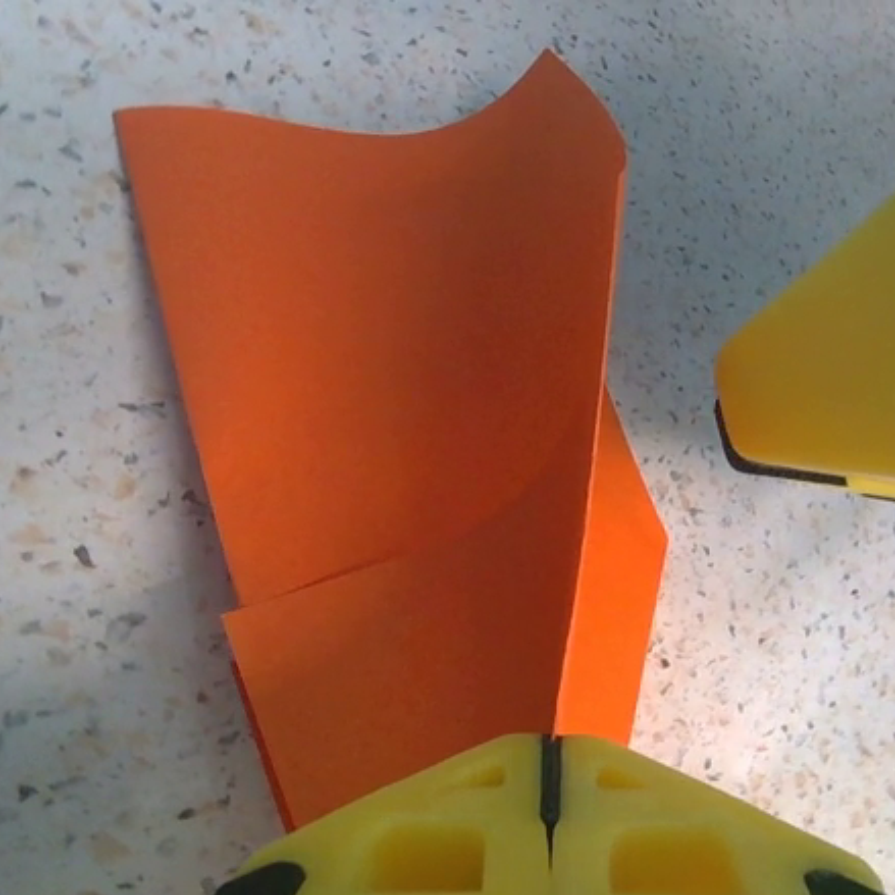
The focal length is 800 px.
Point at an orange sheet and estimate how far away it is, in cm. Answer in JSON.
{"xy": [386, 304], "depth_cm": 15.8}
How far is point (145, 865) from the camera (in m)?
0.11
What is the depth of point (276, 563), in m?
0.13
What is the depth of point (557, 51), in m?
0.22
